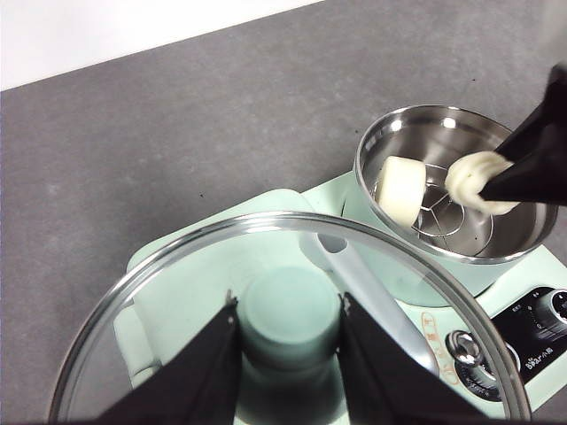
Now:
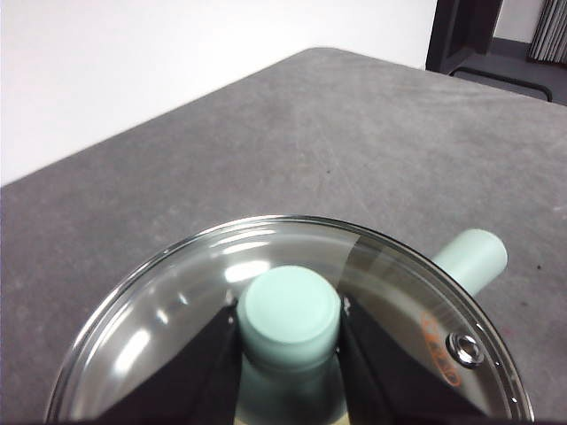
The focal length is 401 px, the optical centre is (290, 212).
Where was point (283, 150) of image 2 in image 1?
[441, 52]
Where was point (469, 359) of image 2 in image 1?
moved
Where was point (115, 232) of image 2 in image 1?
[309, 83]
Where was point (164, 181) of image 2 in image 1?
[344, 54]
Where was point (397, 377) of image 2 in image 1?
on the gripper
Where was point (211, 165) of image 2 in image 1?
[380, 50]
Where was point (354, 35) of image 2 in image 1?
out of view
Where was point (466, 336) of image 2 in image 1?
moved
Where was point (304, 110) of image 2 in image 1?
[466, 20]
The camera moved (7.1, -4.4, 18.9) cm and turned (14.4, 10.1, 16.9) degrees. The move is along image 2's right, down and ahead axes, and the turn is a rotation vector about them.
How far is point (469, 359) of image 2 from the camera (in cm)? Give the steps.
Match in image 1: it moved, so can't triangulate
Depth: about 15.3 cm
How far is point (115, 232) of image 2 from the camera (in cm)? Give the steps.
Match in image 1: (309, 83)
Lens distortion: small
With the camera's turn undone = (309, 83) rotated by (-14.4, -10.1, -16.9) degrees = (217, 196)
Shift in x = 217 - 115 = 102 px
Pixels from centre = 217 - 290 = -73 px
Depth = (focal length * move right - pixels from centre * move ahead) / shift = (401 * 7.1 - (-73) * 18.9) / 102 = (2847.1 - (-1379.7)) / 102 = 4226.8 / 102 = 41.4 cm
